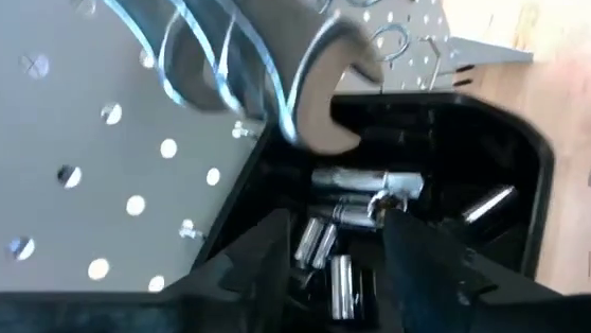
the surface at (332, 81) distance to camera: 7.2cm
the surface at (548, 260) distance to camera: 26.0cm
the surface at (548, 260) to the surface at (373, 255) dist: 20.0cm
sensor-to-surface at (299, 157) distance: 17.5cm
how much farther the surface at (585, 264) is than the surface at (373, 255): 9.6cm
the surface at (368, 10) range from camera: 23.2cm
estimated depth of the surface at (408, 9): 27.6cm
